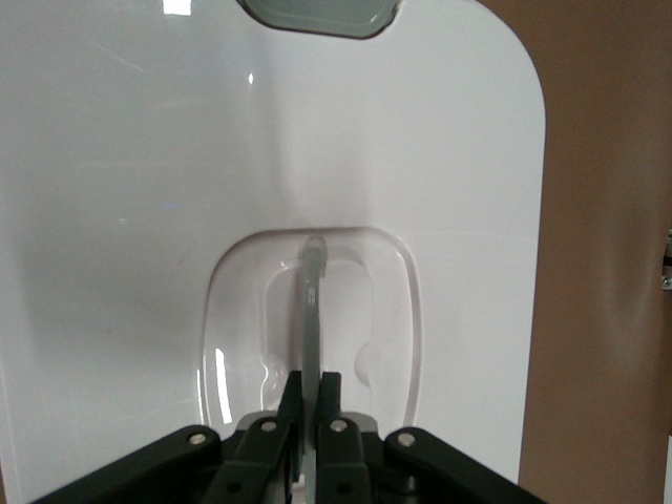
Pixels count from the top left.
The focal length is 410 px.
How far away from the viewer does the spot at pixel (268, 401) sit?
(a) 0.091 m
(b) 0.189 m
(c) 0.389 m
b
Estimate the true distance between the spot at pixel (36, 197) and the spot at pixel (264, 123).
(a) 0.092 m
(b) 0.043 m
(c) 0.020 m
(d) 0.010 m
a
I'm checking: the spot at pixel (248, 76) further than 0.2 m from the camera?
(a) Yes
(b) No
b
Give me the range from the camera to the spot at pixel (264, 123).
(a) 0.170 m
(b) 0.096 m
a
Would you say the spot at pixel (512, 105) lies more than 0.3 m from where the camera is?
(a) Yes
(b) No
b
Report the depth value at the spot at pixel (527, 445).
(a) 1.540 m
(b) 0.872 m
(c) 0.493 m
c
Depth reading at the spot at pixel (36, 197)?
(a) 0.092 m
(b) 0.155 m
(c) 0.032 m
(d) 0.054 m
b
